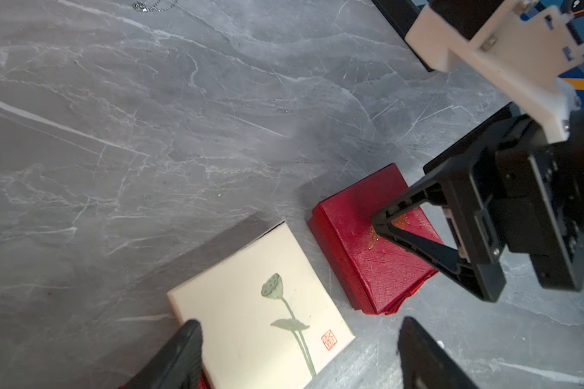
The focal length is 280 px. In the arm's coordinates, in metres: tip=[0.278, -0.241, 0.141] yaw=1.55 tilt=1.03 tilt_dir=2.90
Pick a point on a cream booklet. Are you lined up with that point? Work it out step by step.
Cream booklet: pixel (275, 331)
Spot straight below the gripper: (250, 339)
Error right in the image ≈ 0.016 m
Error up in the image ≈ 0.004 m
Image right, in the arm's axes = (cos(yaw), sin(yaw)) = (cos(1.55), sin(1.55)) = (0.021, 1.000)
Image up, in the arm's axes = (-sin(yaw), cos(yaw)) = (-1.000, 0.021)
Move = error right × image right + error up × image up = 0.016 × (0.021, 1.000) + 0.004 × (-1.000, 0.021) = (-0.004, 0.016) m
Target = tip + move = (0.278, -0.241) + (-0.004, 0.016) = (0.274, -0.225) m
Distance to move = √((-0.004)² + 0.016²) = 0.016 m
Lined up (within 0.02 m)? 0.016 < 0.02, so yes
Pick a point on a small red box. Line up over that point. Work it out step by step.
Small red box: pixel (380, 273)
Spot straight below the gripper: (250, 339)
Error right in the image ≈ 0.095 m
Error up in the image ≈ 0.042 m
Image right, in the arm's axes = (cos(yaw), sin(yaw)) = (cos(1.55), sin(1.55)) = (0.021, 1.000)
Image up, in the arm's axes = (-sin(yaw), cos(yaw)) = (-1.000, 0.021)
Move = error right × image right + error up × image up = 0.095 × (0.021, 1.000) + 0.042 × (-1.000, 0.021) = (-0.040, 0.096) m
Target = tip + move = (0.278, -0.241) + (-0.040, 0.096) = (0.238, -0.145) m
Distance to move = √((-0.040)² + 0.096²) = 0.104 m
Already lined up (within 0.02 m)? 0.104 ≥ 0.02, so no
